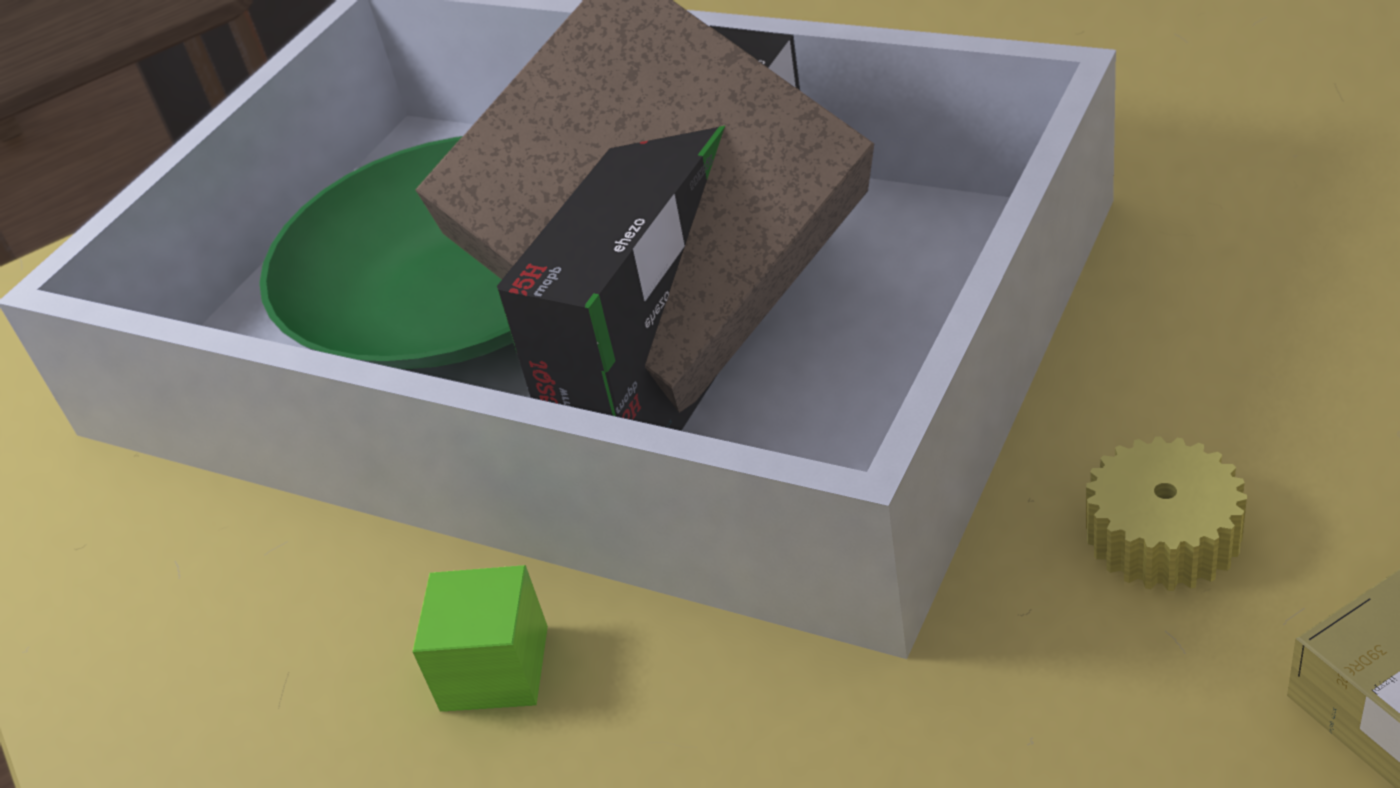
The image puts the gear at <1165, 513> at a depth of 521 mm.
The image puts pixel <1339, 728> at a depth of 469 mm.
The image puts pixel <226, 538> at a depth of 616 mm.
